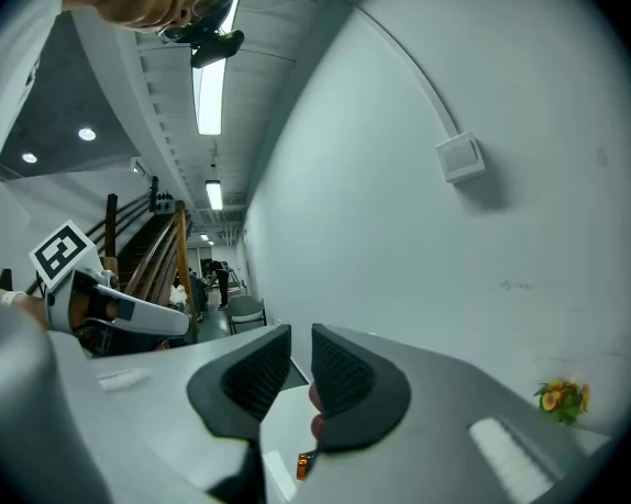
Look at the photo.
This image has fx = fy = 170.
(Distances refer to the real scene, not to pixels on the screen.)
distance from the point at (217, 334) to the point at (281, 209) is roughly 9.1 ft
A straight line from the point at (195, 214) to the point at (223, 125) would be 8.7 ft long.
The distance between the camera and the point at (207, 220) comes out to 11.3 ft.
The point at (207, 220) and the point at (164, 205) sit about 13.2 ft from each other.
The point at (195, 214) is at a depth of 10.5 ft.
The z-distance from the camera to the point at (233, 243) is 12.6 ft.
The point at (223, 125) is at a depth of 4.3 ft.
